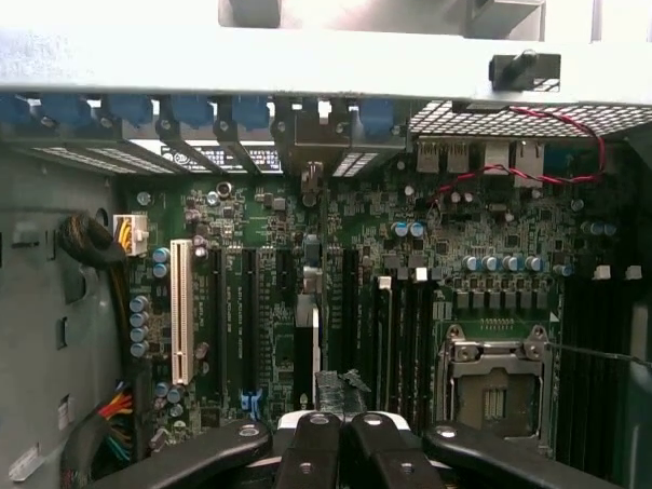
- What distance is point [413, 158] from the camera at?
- 25.5 cm
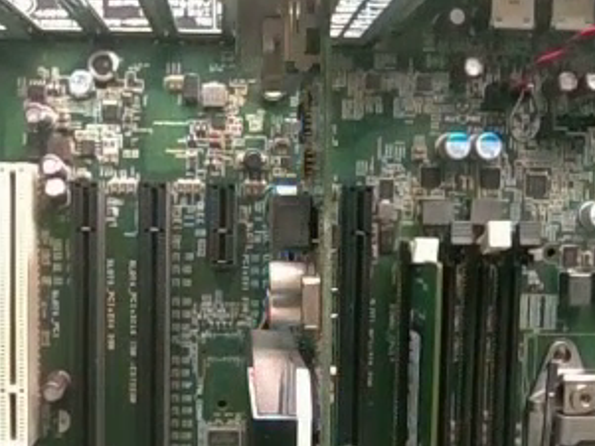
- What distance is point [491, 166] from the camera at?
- 24.7 cm
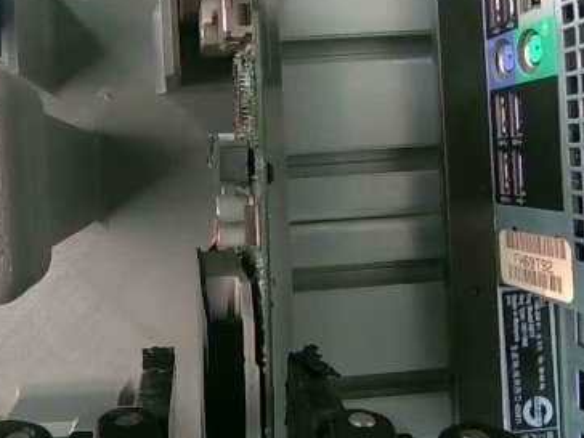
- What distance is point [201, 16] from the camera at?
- 15.1 cm
